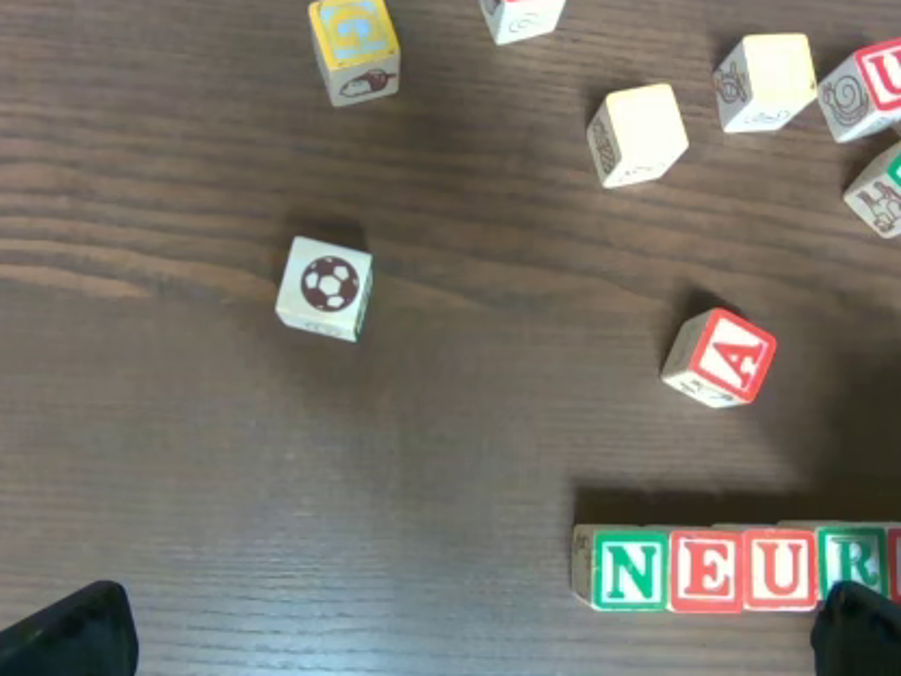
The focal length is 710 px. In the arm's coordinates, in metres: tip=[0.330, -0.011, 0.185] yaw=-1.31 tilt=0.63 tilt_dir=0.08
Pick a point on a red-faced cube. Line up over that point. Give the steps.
Red-faced cube: pixel (715, 367)
Where the gripper would land: (401, 536)
Offset right in the picture: about 0.120 m
Offset up in the picture: about 0.067 m
Picture right, in the arm's axes = (cos(yaw), sin(yaw)) = (cos(-1.31), sin(-1.31)) = (0.258, -0.966)
Picture up, in the arm's axes = (-sin(yaw), cos(yaw)) = (0.966, 0.258)
Move = offset right * picture right + offset up * picture up = 0.120 * (0.258, -0.966) + 0.067 * (0.966, 0.258) = (0.096, -0.099) m
New position = tip + move = (0.330, -0.011) + (0.096, -0.099) = (0.426, -0.110) m
Distance to move = sqrt(0.096^2 + (-0.099)^2) = 0.138 m
Lined up to begin with (within 0.02 m)? 0.138 >= 0.02, so no
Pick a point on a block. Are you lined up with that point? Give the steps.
Block: pixel (763, 74)
Where the gripper would land: (401, 536)
Offset right in the picture: about 0.147 m
Offset up in the picture: about 0.195 m
Picture right, in the arm's axes = (cos(yaw), sin(yaw)) = (cos(-1.31), sin(-1.31)) = (0.258, -0.966)
Picture up, in the arm's axes = (-sin(yaw), cos(yaw)) = (0.966, 0.258)
Move = offset right * picture right + offset up * picture up = 0.147 * (0.258, -0.966) + 0.195 * (0.966, 0.258) = (0.226, -0.092) m
New position = tip + move = (0.330, -0.011) + (0.226, -0.092) = (0.556, -0.103) m
Distance to move = sqrt(0.226^2 + (-0.092)^2) = 0.244 m
Lined up (within 0.02 m)? 0.244 >= 0.02, so no
